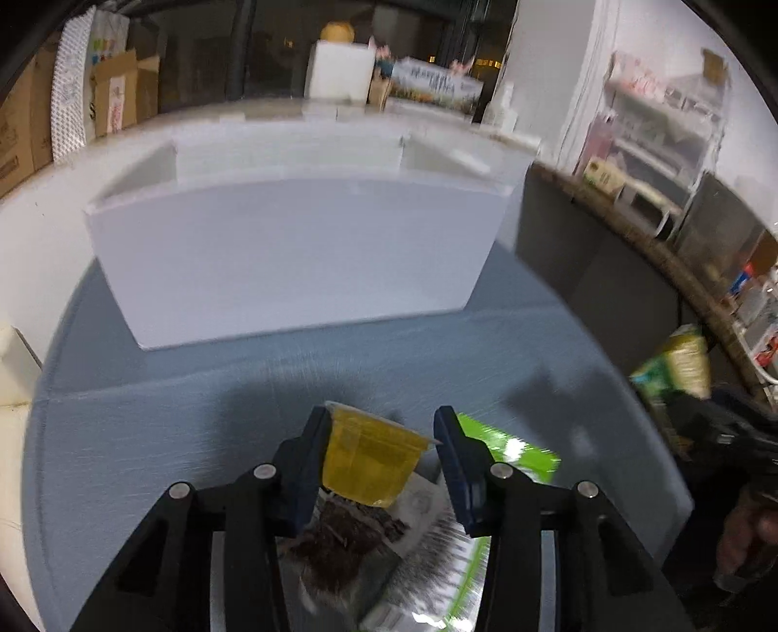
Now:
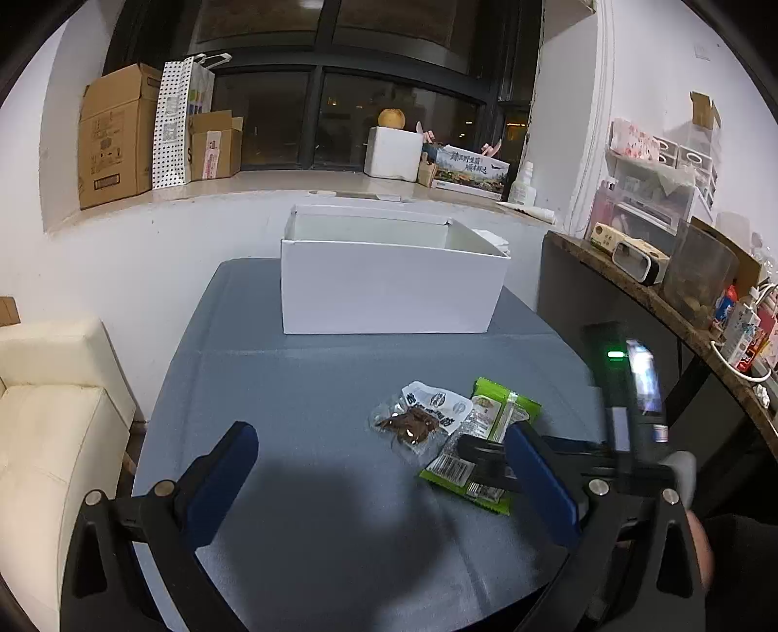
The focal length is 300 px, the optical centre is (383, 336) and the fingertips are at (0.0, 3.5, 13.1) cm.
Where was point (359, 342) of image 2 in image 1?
[248, 353]
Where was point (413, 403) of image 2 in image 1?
[331, 495]
